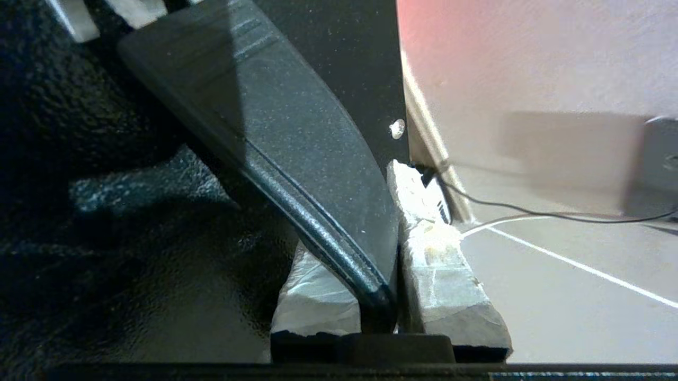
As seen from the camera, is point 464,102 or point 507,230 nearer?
point 464,102

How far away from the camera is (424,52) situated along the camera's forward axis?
1.231 feet

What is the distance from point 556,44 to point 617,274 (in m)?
0.422

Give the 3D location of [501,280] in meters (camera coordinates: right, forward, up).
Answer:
(0.295, 0.623, -0.167)

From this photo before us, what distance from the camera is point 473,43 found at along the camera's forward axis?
0.324 metres

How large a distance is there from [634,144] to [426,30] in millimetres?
221

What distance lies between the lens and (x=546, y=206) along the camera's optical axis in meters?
0.478

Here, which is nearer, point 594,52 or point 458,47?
point 594,52

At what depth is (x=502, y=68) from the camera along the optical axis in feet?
1.072

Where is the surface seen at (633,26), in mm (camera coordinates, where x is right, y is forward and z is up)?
(199, 230, 112)

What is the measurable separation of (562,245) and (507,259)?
0.366 feet

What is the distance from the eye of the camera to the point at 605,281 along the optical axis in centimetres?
53.5

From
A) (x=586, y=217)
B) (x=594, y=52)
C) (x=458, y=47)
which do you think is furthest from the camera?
(x=586, y=217)

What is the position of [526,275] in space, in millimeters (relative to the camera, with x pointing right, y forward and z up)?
(331, 604, -152)

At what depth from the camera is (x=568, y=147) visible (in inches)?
14.10

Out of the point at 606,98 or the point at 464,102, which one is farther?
the point at 464,102

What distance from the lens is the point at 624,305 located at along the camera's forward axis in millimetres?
508

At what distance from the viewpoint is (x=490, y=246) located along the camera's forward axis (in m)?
0.667

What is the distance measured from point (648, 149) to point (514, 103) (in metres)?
0.121

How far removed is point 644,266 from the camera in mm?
450

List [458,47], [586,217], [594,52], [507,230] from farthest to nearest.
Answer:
[507,230] → [586,217] → [458,47] → [594,52]

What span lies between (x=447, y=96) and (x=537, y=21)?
0.149 m

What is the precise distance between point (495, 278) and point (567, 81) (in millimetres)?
435
